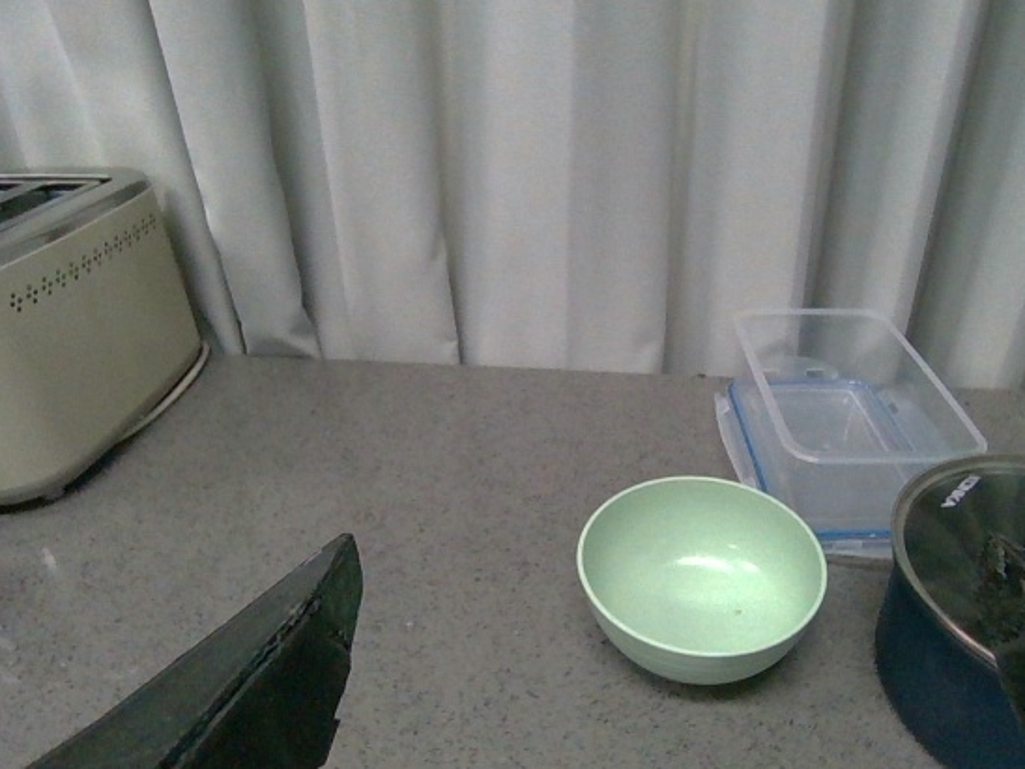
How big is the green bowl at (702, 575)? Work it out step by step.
Actual size ≈ 13.0 cm
Opposite edges: (620, 495), (782, 657)
Apparent size = √((782 - 620)² + (657 - 495)²) = 229 px
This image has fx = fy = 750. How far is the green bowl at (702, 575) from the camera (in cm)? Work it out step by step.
Depth = focal length · actual size / apparent size = 750 · 13.0 / 229 = 42.6 cm
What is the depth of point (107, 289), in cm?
55.8
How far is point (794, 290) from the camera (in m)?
0.640
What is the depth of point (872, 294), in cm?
64.9
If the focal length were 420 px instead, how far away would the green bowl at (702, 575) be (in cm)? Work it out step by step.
Depth = focal length · actual size / apparent size = 420 · 13.0 / 229 = 23.8 cm
